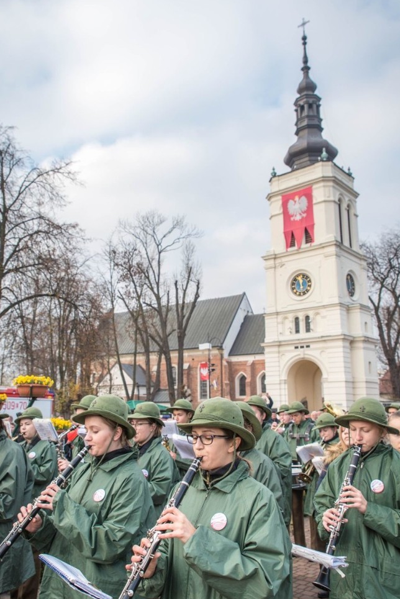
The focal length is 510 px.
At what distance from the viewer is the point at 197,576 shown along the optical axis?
2525 millimetres

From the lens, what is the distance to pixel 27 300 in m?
18.7

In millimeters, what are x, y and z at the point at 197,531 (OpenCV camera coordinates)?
(-10, 1070, 2326)

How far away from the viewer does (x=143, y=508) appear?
131 inches

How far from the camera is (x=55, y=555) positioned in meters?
3.46

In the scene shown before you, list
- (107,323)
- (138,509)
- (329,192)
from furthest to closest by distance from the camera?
(329,192) → (107,323) → (138,509)

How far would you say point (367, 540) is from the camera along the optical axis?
3.54m

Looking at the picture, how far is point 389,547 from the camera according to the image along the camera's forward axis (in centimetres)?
350

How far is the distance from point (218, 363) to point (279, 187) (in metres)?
17.9

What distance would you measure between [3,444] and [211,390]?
4665cm

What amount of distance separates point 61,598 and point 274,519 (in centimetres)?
170

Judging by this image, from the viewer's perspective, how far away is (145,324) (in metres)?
31.9

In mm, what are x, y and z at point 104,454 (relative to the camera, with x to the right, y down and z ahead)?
(-649, 1051, 3398)

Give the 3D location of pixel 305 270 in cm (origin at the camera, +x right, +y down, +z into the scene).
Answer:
(881, -238, 4336)

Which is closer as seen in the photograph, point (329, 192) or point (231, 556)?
point (231, 556)

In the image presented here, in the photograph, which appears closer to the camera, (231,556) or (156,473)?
(231,556)

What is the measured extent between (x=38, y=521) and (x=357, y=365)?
4016cm

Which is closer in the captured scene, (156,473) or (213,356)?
(156,473)

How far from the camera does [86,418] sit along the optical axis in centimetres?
350

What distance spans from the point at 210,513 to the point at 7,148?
1854 cm

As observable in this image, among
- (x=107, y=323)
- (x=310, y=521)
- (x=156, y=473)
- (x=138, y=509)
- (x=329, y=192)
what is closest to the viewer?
(x=138, y=509)

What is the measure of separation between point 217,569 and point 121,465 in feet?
4.18

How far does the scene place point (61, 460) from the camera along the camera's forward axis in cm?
503
